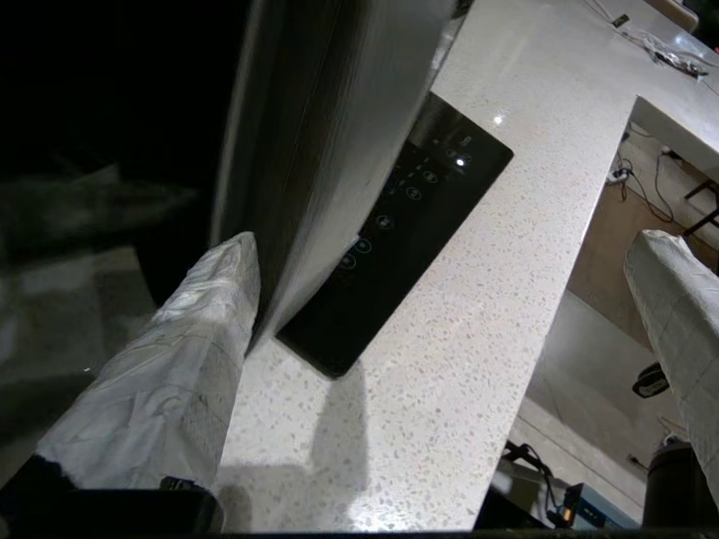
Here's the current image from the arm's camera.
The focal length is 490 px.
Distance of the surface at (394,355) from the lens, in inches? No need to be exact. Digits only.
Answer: 11
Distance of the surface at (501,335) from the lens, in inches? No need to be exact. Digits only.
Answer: 13
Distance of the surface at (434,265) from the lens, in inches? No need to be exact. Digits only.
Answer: 13
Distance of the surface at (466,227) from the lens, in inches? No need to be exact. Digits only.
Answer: 15
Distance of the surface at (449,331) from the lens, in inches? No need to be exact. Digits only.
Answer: 12
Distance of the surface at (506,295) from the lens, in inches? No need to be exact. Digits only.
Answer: 14
